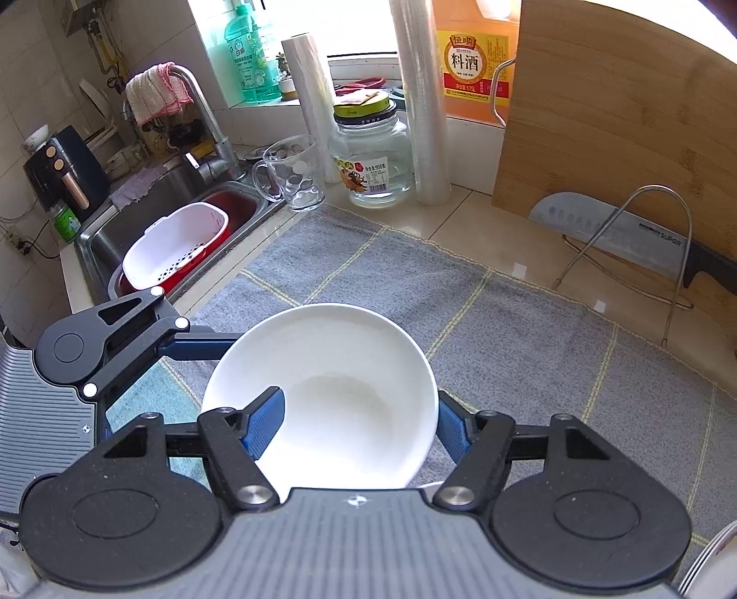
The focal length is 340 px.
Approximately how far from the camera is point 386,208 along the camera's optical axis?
1.458ft

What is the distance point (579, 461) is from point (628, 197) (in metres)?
0.29

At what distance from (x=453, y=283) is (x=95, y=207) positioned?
1.01 metres

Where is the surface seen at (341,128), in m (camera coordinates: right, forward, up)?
(-0.018, 0.385, 0.236)

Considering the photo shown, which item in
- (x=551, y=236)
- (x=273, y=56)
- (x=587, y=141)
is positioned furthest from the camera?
(x=273, y=56)

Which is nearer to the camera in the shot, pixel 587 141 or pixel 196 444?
pixel 196 444

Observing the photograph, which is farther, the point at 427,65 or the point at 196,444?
the point at 427,65

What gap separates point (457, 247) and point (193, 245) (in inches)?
18.69

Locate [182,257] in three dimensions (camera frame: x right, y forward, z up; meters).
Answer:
(-0.331, 0.585, 0.110)

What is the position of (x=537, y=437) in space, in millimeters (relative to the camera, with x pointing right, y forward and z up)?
(50, 81, -33)

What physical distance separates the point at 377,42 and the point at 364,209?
0.35 meters

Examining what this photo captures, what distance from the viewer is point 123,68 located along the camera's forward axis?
0.82 m

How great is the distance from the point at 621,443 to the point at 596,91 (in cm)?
30.8

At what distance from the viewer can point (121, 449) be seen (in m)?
0.07

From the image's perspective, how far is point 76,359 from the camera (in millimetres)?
120

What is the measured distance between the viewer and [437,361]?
0.29m

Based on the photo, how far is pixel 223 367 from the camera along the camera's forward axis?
0.15 metres

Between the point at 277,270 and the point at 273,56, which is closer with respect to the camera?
the point at 277,270

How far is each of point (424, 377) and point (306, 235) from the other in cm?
34.3

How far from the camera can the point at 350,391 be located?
0.503 ft

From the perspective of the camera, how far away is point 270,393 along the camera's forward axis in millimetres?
120

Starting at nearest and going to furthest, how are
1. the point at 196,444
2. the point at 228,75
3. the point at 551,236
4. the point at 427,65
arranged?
1. the point at 196,444
2. the point at 427,65
3. the point at 551,236
4. the point at 228,75

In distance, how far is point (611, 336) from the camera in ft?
0.87
